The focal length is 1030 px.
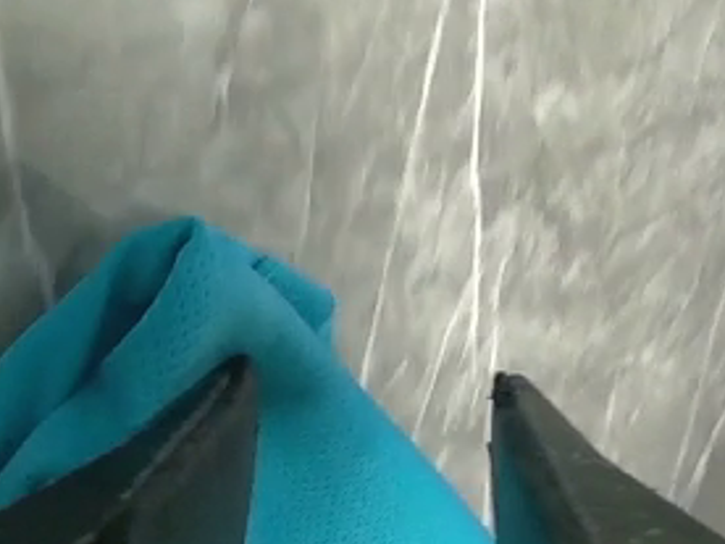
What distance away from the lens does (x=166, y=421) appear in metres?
0.121

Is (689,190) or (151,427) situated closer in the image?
(151,427)

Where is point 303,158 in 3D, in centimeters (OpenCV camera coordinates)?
(-0.9, -1.8, 16.3)

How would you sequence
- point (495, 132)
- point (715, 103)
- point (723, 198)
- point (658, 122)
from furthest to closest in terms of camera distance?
point (723, 198)
point (715, 103)
point (658, 122)
point (495, 132)

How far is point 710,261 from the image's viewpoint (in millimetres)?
327

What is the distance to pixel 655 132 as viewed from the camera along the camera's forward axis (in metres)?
0.268

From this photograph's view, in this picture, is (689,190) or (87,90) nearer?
(87,90)

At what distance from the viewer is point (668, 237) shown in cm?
29.3

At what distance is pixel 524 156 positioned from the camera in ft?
0.710

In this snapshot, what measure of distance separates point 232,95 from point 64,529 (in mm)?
77

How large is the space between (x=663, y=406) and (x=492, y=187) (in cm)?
14.7

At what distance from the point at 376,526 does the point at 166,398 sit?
5.2 cm

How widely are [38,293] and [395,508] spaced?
75 mm

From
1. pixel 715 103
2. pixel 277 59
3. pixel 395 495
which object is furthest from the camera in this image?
pixel 715 103

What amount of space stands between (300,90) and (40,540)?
0.296 ft

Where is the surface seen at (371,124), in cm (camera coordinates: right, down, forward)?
(0.2, -2.5, 17.5)

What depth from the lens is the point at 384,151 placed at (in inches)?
7.05

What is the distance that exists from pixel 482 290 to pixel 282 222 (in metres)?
0.067

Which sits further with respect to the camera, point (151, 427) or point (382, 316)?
point (382, 316)

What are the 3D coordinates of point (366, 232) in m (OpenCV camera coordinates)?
(0.001, -0.007, 0.181)

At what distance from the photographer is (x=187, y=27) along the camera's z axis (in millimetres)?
139

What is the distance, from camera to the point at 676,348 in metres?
0.320

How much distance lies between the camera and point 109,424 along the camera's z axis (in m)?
0.135
